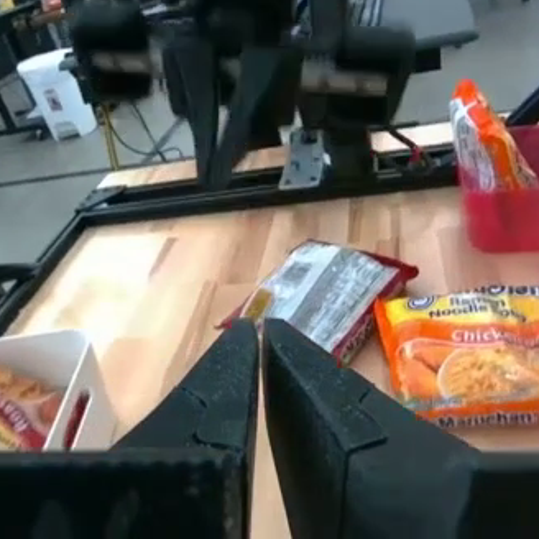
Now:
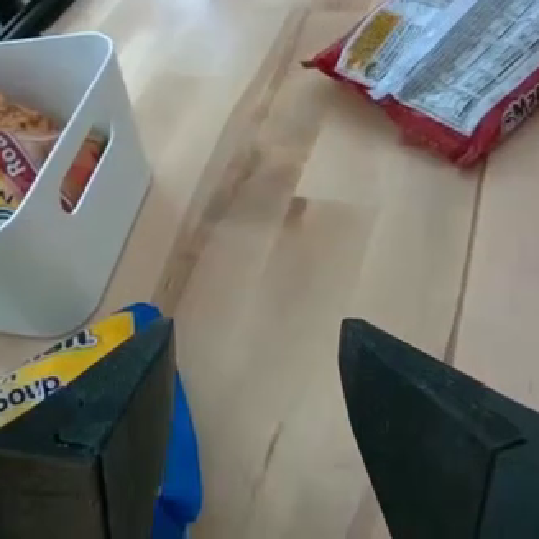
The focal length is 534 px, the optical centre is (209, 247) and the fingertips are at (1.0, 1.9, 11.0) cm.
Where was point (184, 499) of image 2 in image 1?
out of view
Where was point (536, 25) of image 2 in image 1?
[350, 295]
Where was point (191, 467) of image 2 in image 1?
out of view
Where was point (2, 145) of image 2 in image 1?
[11, 409]
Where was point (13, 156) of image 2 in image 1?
[19, 417]
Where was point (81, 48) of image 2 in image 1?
[66, 341]
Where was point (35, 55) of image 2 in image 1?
[33, 345]
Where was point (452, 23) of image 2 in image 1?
[303, 296]
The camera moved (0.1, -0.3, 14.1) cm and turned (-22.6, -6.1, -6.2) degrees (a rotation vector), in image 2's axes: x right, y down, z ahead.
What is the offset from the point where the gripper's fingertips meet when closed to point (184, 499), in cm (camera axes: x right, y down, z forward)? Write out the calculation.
Match in image 1: out of view, so can't triangulate
Depth by eye ≈ 16.6 cm
Right of the camera = (x - centre x) × depth / focal length = (184 - 209) × 16.6 / 534 = -0.8 cm
Down from the camera = (y - centre y) × depth / focal length = (499 - 247) × 16.6 / 534 = 7.8 cm
Offset = (right, down, depth) - fingertips = (-0.8, 7.8, 16.6) - (1.0, 1.9, 11.0) = (-1.8, 5.9, 5.6) cm
Between the fingers? no
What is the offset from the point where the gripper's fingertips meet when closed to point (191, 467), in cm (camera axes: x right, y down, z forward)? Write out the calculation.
Match in image 1: out of view, so can't triangulate
Depth by eye ≈ 17.8 cm
Right of the camera = (x - centre x) × depth / focal length = (191 - 209) × 17.8 / 534 = -0.6 cm
Down from the camera = (y - centre y) × depth / focal length = (467 - 247) × 17.8 / 534 = 7.3 cm
Offset = (right, down, depth) - fingertips = (-0.6, 7.3, 17.8) - (1.0, 1.9, 11.0) = (-1.6, 5.4, 6.8) cm
Between the fingers? no
